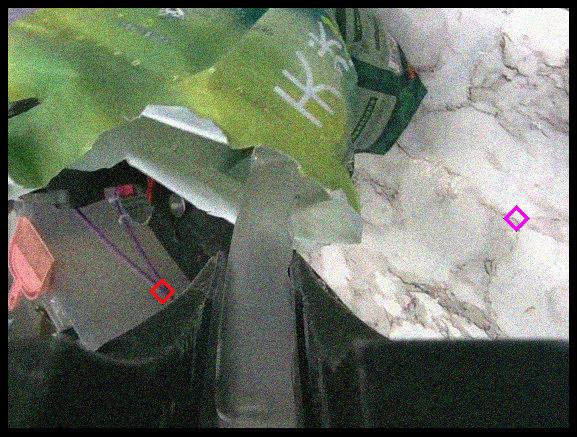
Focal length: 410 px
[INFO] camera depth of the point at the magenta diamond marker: 283 mm
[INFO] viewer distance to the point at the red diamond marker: 566 mm
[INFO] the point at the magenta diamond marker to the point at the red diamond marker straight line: 451 mm
